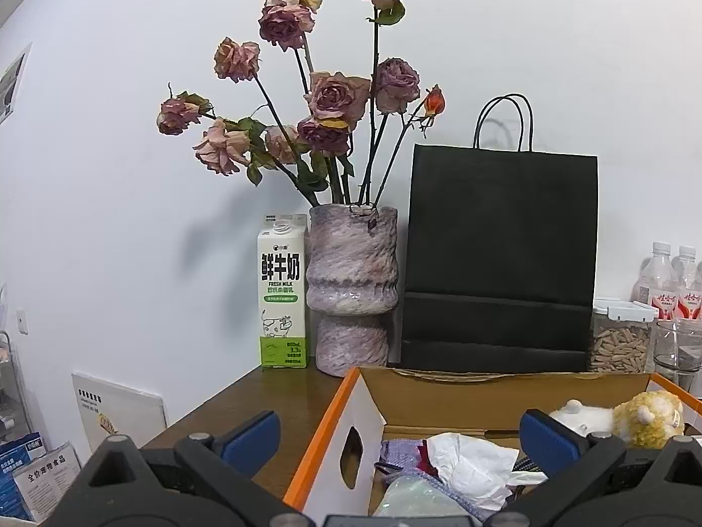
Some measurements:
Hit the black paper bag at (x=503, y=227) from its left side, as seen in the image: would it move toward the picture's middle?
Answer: no
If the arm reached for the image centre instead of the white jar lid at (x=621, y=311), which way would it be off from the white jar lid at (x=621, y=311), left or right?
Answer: left
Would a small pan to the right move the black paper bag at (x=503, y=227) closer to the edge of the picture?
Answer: no
